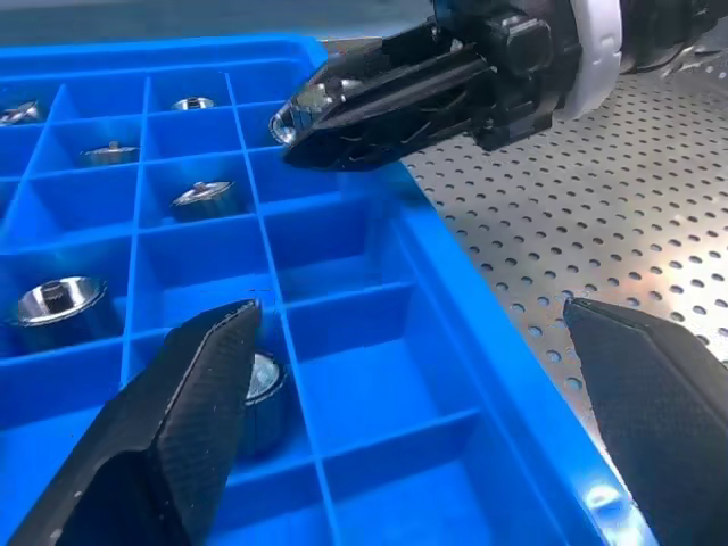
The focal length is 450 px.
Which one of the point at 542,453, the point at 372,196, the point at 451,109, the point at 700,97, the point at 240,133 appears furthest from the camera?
the point at 700,97

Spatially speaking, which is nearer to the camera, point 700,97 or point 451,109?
point 451,109

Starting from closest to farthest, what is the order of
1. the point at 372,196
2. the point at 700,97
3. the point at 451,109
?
the point at 451,109
the point at 372,196
the point at 700,97

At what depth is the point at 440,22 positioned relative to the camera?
0.167 m

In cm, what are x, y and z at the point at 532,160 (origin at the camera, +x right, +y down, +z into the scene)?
(12.8, -8.5, 33.8)

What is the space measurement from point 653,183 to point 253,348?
33.2 cm

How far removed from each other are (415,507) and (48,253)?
6.70 inches

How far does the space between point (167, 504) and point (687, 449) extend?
0.076m

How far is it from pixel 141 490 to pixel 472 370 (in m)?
0.099

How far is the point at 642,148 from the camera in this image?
35.6cm

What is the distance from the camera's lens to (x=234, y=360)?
88 millimetres

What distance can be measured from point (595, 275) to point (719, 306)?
0.224 ft

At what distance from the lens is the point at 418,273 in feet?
0.546

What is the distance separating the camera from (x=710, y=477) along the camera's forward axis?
6.2 centimetres

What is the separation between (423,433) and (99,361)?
110 mm

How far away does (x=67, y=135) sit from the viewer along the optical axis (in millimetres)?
246

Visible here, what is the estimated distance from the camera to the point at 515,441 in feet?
0.389

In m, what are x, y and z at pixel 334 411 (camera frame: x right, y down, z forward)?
(-0.011, 0.052, 0.168)

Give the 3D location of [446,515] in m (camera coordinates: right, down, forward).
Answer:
(0.026, 0.077, 0.142)

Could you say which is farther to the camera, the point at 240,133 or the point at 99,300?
the point at 240,133

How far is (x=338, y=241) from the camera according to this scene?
0.216 meters

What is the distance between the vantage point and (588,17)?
138 mm

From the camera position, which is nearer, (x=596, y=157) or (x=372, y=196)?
(x=372, y=196)
